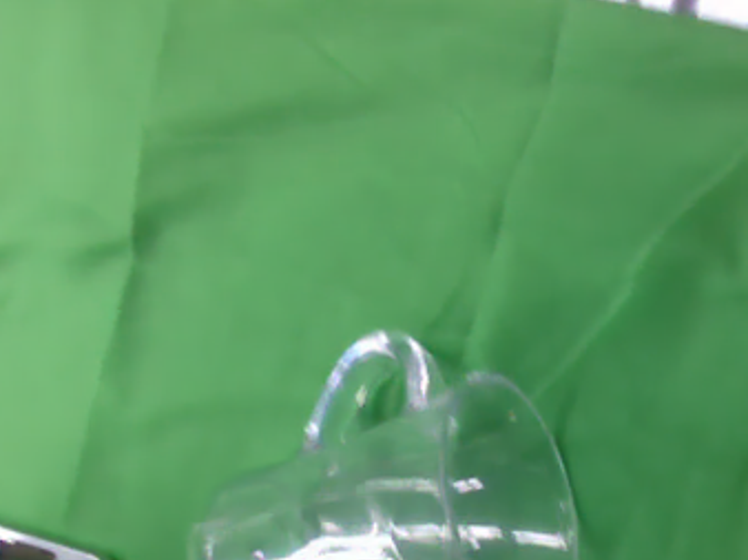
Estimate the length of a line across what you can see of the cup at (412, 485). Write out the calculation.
Actual size ≈ 14.2 cm
Edge pixels: (219, 493), (566, 479)
Size in the image = √((566 − 219)² + (493 − 479)²) = 347 px
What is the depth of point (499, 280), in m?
0.399
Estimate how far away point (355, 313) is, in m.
0.429
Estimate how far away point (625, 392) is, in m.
0.377
